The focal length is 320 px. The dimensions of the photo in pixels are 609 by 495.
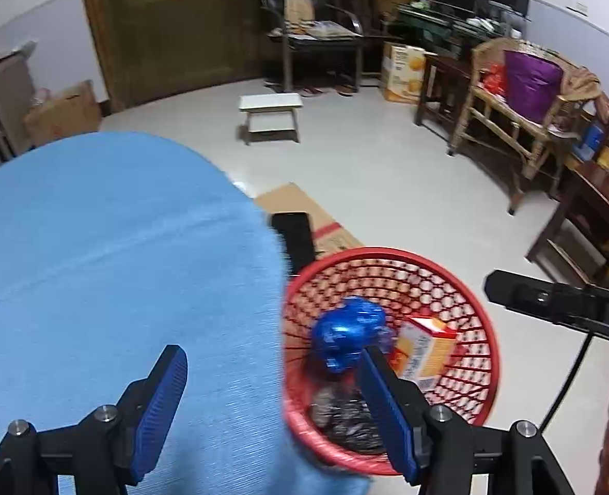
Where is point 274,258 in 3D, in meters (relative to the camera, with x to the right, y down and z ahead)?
(-0.028, 0.010, 0.295)

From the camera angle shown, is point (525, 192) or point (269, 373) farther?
point (525, 192)

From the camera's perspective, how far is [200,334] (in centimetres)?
22.8

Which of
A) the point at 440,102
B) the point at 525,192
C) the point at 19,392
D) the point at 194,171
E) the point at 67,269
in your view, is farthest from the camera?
the point at 440,102

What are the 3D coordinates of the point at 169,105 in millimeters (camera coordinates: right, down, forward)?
(-956, -1069, 2016)

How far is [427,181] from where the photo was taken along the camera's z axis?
139.6cm

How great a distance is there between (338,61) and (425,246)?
1946 mm

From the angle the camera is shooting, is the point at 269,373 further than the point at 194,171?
No

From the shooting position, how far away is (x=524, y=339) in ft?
2.794

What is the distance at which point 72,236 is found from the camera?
298 mm

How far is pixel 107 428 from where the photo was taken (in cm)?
5.8

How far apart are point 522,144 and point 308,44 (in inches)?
51.81

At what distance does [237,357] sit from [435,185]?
1.395m

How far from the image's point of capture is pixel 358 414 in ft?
1.006

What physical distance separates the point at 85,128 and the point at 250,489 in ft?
7.325

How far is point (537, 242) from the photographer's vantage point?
1.041 meters

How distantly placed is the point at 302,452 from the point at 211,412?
0.307 feet

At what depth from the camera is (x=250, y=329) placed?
23.3cm

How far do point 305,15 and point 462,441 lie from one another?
8.305 ft

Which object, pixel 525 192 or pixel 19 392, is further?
pixel 525 192

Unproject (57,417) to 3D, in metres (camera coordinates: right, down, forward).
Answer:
(-0.194, 0.134, 0.167)

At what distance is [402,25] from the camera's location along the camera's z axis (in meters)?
2.045

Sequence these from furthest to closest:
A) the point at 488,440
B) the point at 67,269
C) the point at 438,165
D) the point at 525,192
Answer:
the point at 438,165, the point at 525,192, the point at 67,269, the point at 488,440
